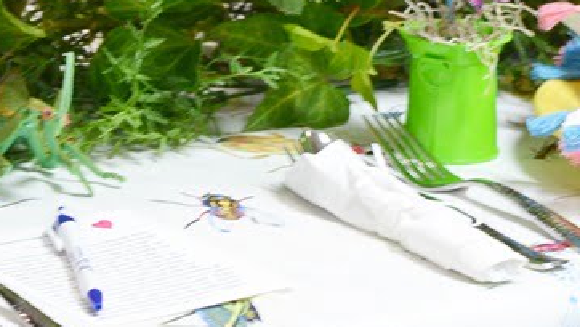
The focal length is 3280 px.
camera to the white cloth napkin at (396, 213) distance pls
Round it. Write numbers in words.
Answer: One hundred ninety-two centimetres.
